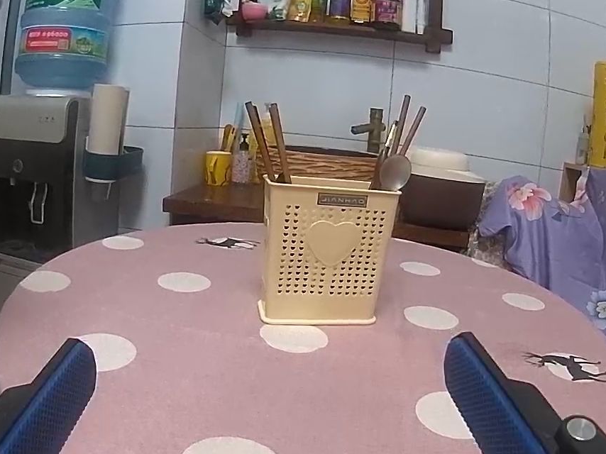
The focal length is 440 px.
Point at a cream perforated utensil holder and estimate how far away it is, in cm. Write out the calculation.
Position in the image: (326, 227)
Endpoints: (265, 248), (384, 255)
Size in pixels = sqrt((384 - 265)**2 + (255 - 248)**2) = 119 px
Actual size ~ 13.1 cm
Distance from the camera = focal length * actual size / size in pixels = 440 * 13.1 / 119 = 48.4 cm
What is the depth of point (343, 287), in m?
0.467
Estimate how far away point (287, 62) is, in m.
1.452
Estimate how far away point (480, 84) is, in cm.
134.6
